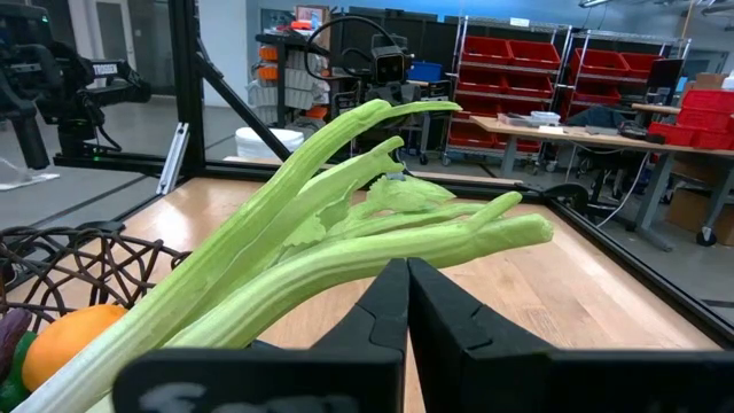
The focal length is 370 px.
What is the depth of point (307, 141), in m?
0.194
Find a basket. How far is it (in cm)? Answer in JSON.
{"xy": [533, 53], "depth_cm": 407.4}
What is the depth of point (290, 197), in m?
0.183
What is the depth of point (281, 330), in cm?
34.0
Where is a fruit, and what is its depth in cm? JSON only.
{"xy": [67, 336], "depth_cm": 18.5}
